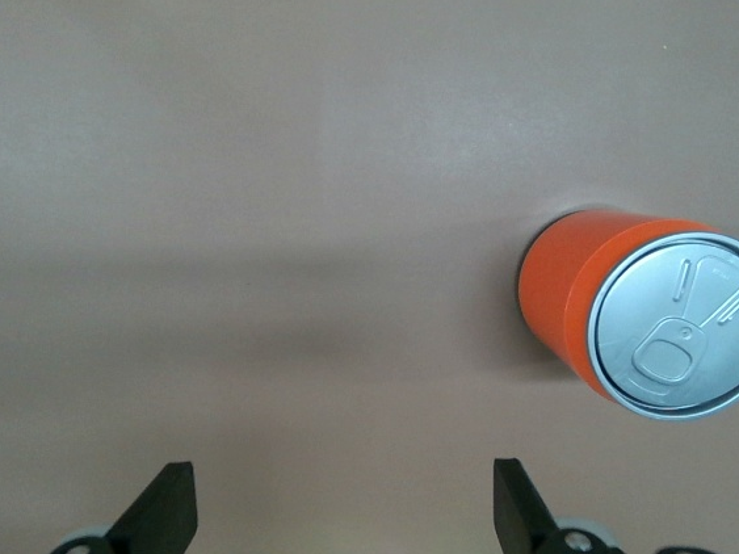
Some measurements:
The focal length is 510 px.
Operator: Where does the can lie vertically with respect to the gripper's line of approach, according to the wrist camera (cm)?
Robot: up by 0.9 cm
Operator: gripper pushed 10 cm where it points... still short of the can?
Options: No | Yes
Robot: Yes
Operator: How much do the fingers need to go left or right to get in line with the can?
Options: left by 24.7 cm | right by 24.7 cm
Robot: right by 24.7 cm
